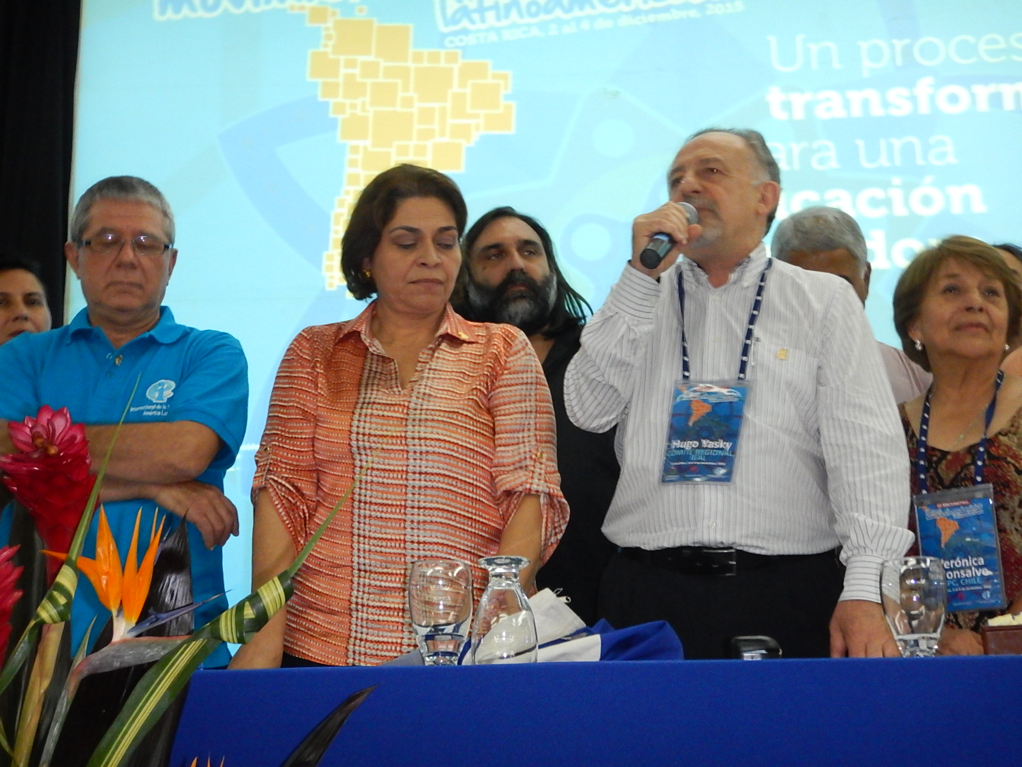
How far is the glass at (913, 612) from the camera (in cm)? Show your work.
Edges: (913, 556), (916, 656)
True size ≈ 12.6 cm
Apparent size = √((916 - 913)² + (656 - 556)²) = 100 px
Focal length ≈ 1540 px
Distance from the camera = focal length · true size / apparent size = 1540 · 12.6 / 100 = 194.0 cm
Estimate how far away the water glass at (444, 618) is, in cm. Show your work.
Edges: (439, 558), (439, 665)
True size ≈ 13.6 cm
Apparent size = 665 - 558 = 107 px
Distance from the camera = focal length · true size / apparent size = 1540 · 13.6 / 107 = 195.7 cm
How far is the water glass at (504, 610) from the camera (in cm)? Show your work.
Edges: (504, 555), (504, 663)
True size ≈ 13.7 cm
Apparent size = 663 - 555 = 108 px
Distance from the camera = focal length · true size / apparent size = 1540 · 13.7 / 108 = 195.4 cm
